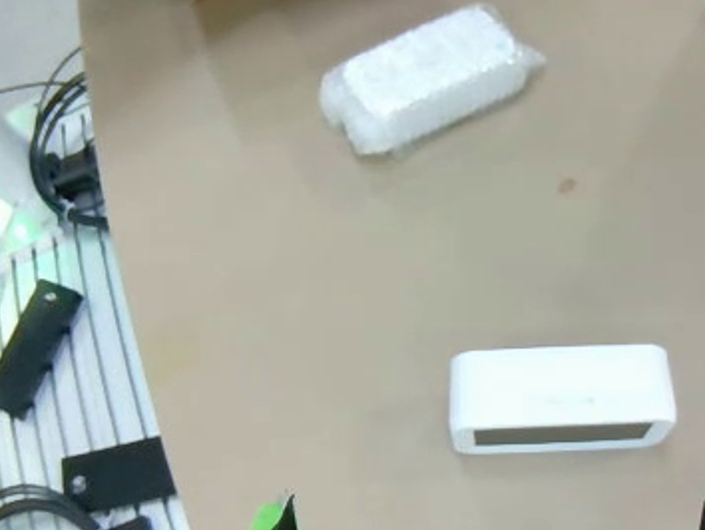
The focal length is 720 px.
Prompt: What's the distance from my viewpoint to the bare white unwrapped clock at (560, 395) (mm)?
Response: 414 millimeters

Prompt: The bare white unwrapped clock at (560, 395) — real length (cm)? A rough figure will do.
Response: 13 centimeters

